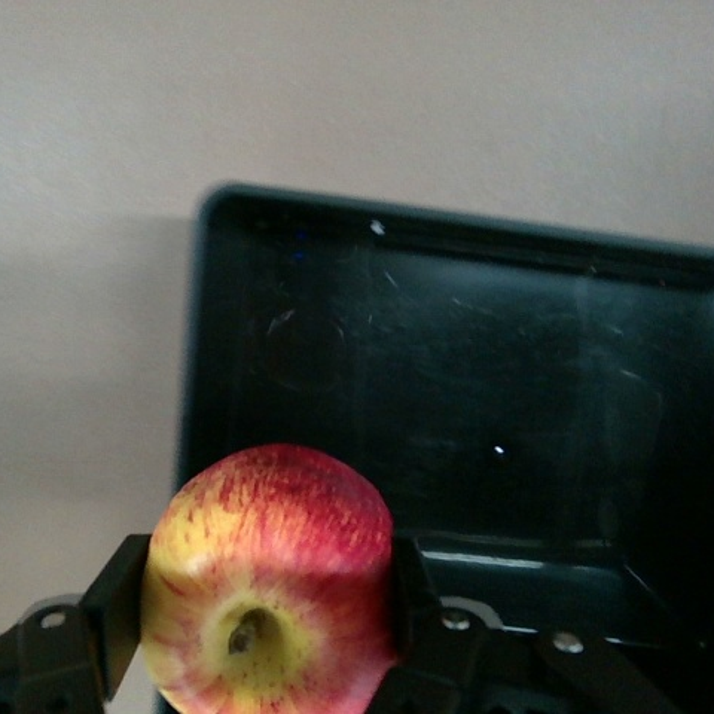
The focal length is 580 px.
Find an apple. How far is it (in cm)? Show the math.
Pixel: (271, 582)
Opposite edges: (145, 578), (388, 578)
Apparent size = 388 - 145 = 243 px
Real size ≈ 5.7 cm
Depth = focal length · real size / apparent size = 580 · 5.7 / 243 = 13.6 cm
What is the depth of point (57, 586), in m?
0.346
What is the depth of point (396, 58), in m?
0.280
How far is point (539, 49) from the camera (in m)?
0.278
